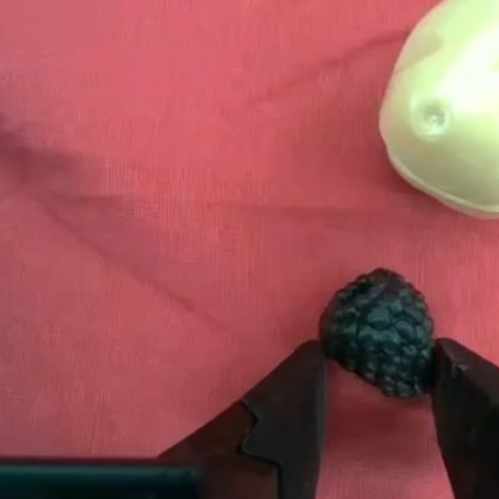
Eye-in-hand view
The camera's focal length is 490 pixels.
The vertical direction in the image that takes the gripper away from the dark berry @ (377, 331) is down.
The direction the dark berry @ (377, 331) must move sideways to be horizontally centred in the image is left.
